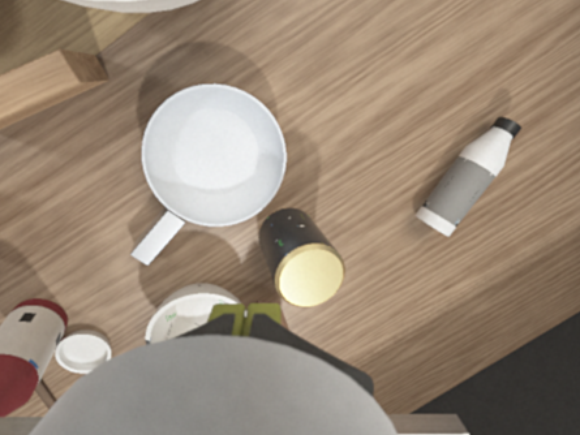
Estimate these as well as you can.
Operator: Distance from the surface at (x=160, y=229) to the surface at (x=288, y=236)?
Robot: ~139 millimetres
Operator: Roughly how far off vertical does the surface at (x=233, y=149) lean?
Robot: ~90 deg
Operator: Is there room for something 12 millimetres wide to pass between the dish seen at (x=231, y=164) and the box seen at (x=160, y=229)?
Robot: No
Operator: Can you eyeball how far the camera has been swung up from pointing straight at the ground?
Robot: ~26 deg
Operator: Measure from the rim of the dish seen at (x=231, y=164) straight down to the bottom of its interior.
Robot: ~36 millimetres
